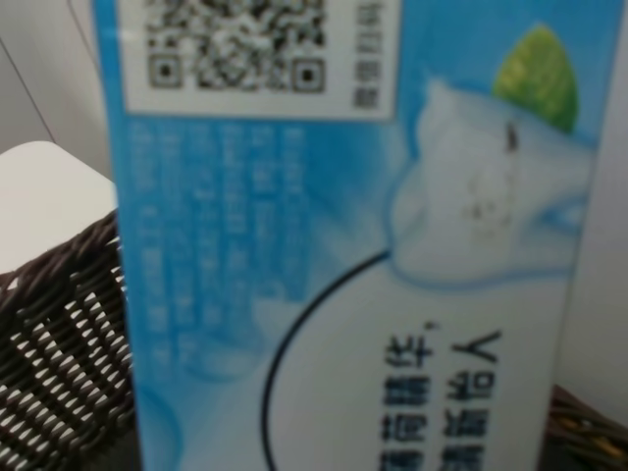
Which sits closer to the camera, the point at (101, 199) or the point at (100, 268), in this frame? Return JSON. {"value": "point at (100, 268)"}
In terms of distance from the camera, by what margin does the point at (18, 26) exceed the point at (105, 208)? I need it in millimeters. Return JSON. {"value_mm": 103}
Is it the point at (114, 292) or the point at (53, 43) that's farther from the camera? Return JSON. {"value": "point at (53, 43)"}
The point at (38, 148) — depth? I need it in millimeters. Return JSON. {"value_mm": 506}
Calculate the distance from the point at (100, 268) to the point at (101, 199). I need it in millimeters. Return JSON. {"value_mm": 207}
